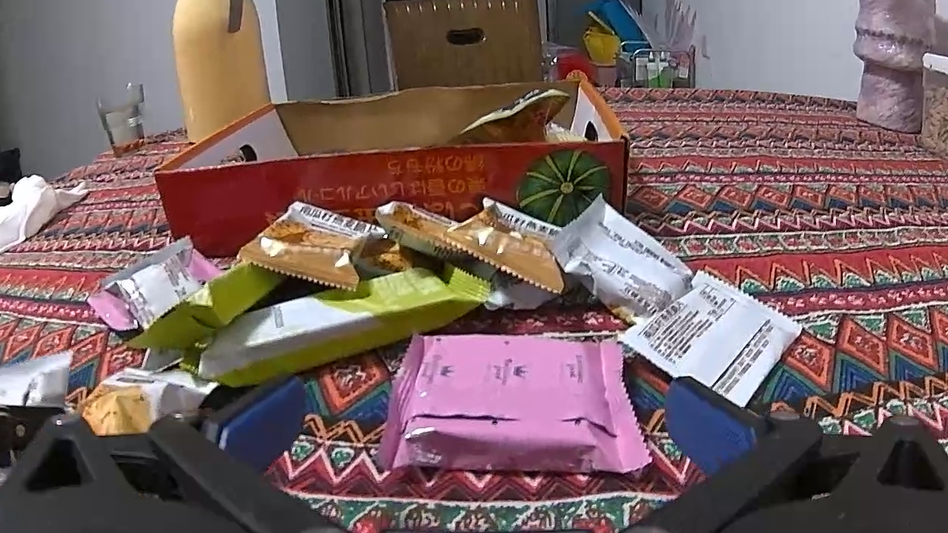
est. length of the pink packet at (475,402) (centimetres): 9.1
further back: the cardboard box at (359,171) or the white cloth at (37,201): white cloth
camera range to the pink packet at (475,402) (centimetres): 19.6
